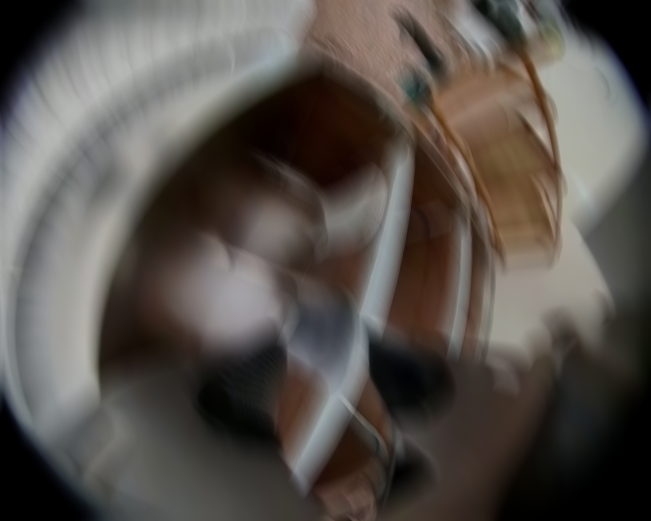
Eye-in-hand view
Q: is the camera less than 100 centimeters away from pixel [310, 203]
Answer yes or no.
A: Yes.
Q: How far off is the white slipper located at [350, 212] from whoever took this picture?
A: Approximately 25.1 centimeters.
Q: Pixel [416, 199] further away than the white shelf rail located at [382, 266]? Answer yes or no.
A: Yes.
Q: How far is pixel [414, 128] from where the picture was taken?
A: Approximately 23.2 centimeters.
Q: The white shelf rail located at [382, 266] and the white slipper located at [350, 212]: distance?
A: Approximately 11.5 centimeters.
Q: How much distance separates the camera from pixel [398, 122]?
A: Approximately 24.0 centimeters.
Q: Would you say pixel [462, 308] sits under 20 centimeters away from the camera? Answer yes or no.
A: No.
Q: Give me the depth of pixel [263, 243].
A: Approximately 49.2 centimeters.
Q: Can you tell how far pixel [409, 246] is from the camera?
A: Approximately 53.3 centimeters.
